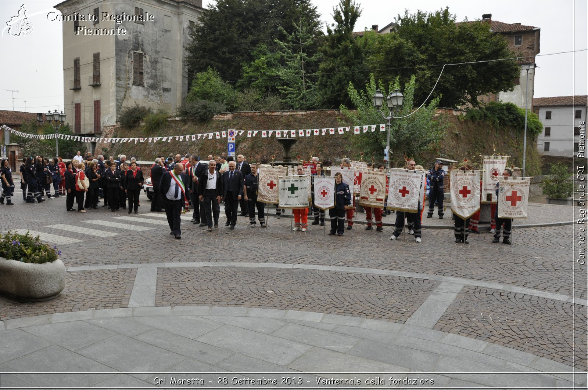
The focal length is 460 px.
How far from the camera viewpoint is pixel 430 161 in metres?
28.5

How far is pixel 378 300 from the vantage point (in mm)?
6594

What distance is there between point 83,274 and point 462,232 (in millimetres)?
8428

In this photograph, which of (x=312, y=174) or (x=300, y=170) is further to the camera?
(x=312, y=174)

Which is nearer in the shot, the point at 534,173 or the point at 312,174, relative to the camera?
the point at 312,174

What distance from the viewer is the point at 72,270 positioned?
26.4ft

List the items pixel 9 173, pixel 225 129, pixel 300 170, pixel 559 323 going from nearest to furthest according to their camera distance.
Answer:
pixel 559 323 < pixel 300 170 < pixel 9 173 < pixel 225 129

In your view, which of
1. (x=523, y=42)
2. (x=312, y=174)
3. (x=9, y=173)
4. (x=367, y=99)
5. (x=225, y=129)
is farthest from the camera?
(x=523, y=42)

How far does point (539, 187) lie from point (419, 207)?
2582 cm

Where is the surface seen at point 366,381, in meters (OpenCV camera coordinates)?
(0.65, 1.68, 4.14)

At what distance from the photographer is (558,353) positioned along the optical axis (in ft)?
16.0

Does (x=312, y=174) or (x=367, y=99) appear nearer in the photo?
(x=312, y=174)

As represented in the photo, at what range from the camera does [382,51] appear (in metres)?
32.2

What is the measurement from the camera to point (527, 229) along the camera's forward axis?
1357 centimetres

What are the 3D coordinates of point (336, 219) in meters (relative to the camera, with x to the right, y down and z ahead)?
(1.10, 0.66, 12.09)

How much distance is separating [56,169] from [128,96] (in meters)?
21.1

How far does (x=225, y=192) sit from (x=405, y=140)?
13212mm

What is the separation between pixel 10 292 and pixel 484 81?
107ft

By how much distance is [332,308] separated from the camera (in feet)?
20.4

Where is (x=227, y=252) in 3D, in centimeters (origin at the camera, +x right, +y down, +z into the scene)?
(-139, 121, 959)

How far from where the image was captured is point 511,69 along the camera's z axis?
103ft

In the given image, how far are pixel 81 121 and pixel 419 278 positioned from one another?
141 feet

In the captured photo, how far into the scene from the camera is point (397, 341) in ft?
16.7
